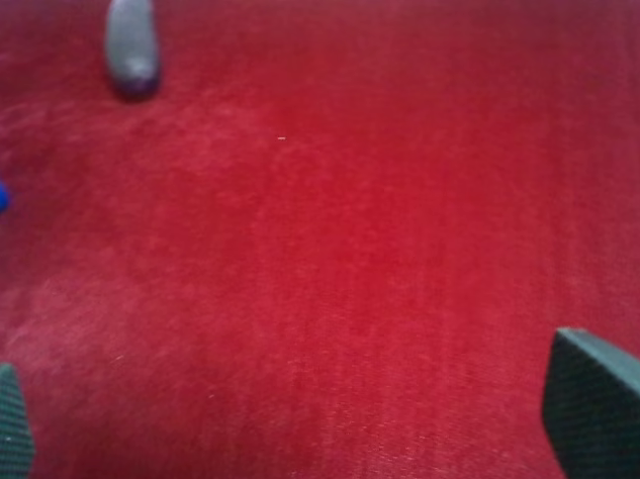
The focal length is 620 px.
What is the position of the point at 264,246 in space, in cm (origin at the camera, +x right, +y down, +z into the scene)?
(-3.9, 0.5, 43.4)

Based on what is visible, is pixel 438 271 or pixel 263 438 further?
pixel 438 271

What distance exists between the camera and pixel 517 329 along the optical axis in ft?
1.264

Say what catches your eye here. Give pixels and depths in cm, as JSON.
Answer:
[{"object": "eggplant", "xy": [130, 43], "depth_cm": 51.5}]

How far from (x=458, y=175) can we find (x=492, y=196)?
3.0 centimetres

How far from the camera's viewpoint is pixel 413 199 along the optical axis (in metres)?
0.447

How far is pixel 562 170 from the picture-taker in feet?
1.480

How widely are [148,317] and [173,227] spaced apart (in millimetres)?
72

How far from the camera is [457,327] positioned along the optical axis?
389 mm

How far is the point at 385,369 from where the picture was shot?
37.7 centimetres

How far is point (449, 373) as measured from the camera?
1.223 feet

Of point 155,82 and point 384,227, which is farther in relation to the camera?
point 155,82

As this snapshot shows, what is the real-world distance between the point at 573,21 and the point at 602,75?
6.8cm

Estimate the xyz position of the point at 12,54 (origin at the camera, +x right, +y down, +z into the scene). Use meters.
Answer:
(-0.277, -0.167, 0.571)

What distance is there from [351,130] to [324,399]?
0.715ft

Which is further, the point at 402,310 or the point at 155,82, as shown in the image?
the point at 155,82

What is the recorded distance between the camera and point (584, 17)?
54.1cm

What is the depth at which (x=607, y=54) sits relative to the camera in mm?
514
